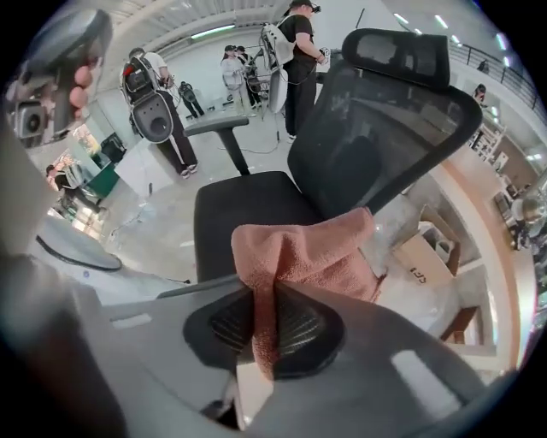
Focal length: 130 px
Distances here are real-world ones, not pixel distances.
Q1. Please estimate how far the point at (167, 253) lies from the point at (198, 240).
A1. About 104.2 cm.

Q2. Relative to the camera, is the point at (154, 216) nearer than the point at (198, 240)? Answer yes or no.
A2. No.

Q3. Compare the point at (358, 115) with the point at (173, 155): which one is closer to the camera?
A3. The point at (358, 115).

Q4. What is the distance between the camera and the point at (167, 253)?
A4. About 105.4 cm.

Q5. What is the distance between the camera and the point at (345, 127)?
A5. About 35.0 cm.

